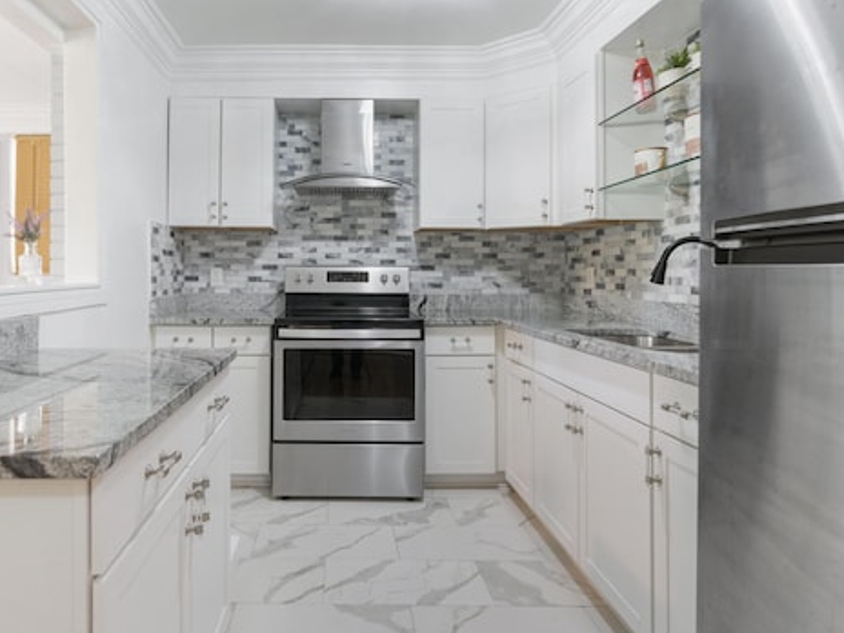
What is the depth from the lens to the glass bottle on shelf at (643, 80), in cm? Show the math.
Opposite edges: (641, 39), (645, 112)
Physical size parallel to the image plane ≈ 29.0 cm
Size in the image = sqrt((645 - 641)^2 + (112 - 39)^2) = 73 px
Focal length ≈ 600 px
Depth = focal length * physical size / size in the image = 600 * 29.0 / 73 = 238.4 cm
